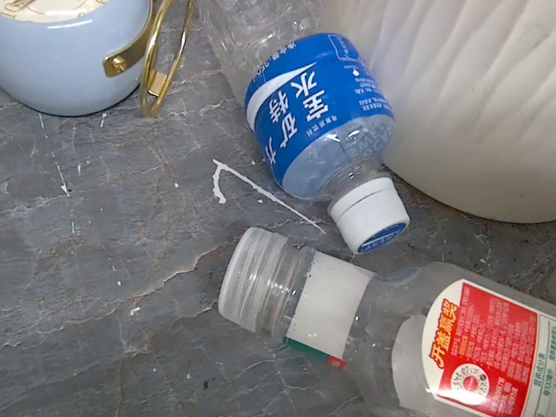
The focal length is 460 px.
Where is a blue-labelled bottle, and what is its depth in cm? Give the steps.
Position in the image: (319, 115)
Opposite edges: (247, 122), (364, 63)
Apparent span = sqrt((364 - 247)**2 + (122 - 63)**2) = 131 px
True span ~ 5.9 cm
Distance = focal length * true span / apparent span = 460 * 5.9 / 131 = 20.7 cm
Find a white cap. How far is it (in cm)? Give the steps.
Position in the image: (369, 216)
Opposite edges: (339, 229), (401, 200)
Apparent span = sqrt((401 - 339)**2 + (229 - 200)**2) = 68 px
True span ~ 2.9 cm
Distance = focal length * true span / apparent span = 460 * 2.9 / 68 = 19.6 cm
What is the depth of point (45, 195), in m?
0.224
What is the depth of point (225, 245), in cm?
23.1
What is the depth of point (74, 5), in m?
0.217
